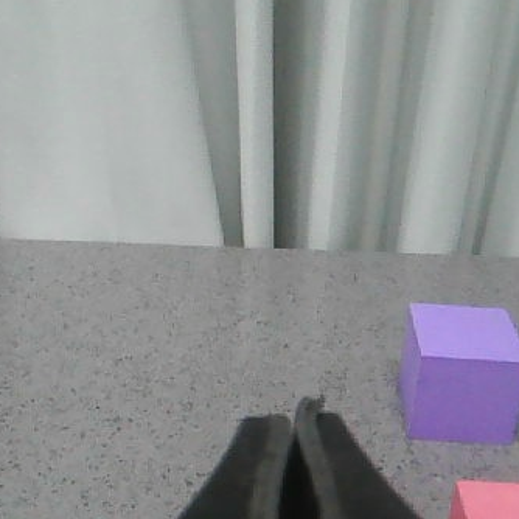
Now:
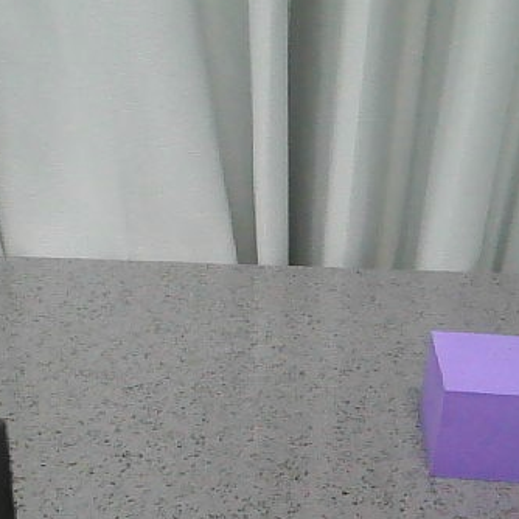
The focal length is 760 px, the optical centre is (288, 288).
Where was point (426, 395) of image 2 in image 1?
[404, 363]
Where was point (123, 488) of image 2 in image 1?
[114, 450]
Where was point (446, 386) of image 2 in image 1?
[422, 351]
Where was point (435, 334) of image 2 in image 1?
[413, 306]
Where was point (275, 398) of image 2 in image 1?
[260, 369]
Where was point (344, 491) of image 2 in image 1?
hidden
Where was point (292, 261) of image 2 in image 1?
[278, 244]
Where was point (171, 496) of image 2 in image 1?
[160, 456]
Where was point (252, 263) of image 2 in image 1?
[239, 245]
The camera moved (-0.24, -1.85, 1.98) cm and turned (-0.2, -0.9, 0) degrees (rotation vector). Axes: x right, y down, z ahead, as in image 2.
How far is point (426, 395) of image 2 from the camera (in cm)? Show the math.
Match in image 1: (404, 363)
Lens distortion: small
Without the rotation = (404, 363) rotated by (0.2, 0.9, 0) degrees = (416, 361)
Disparity in y = 361 - 395 = -34 px
Pixels from centre = 361 - 288 = 73 px
Depth = (focal length * move down - pixels from centre * move ahead) / disparity = (760 * (-1.85) - 73 * 1.98) / (-34) = (-1406 - 144.54) / (-34) = -1550.54 / (-34) = 45.6 cm
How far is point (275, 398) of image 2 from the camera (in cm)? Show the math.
Match in image 1: (260, 369)
Lens distortion: small
Without the rotation = (260, 369) rotated by (0.2, 0.9, 0) degrees = (272, 366)
Disparity in y = 366 - 398 = -32 px
Pixels from centre = 366 - 288 = 78 px
Depth = (focal length * move down - pixels from centre * move ahead) / disparity = (760 * (-1.85) - 78 * 1.98) / (-32) = (-1406 - 154.44) / (-32) = -1560.44 / (-32) = 48.8 cm
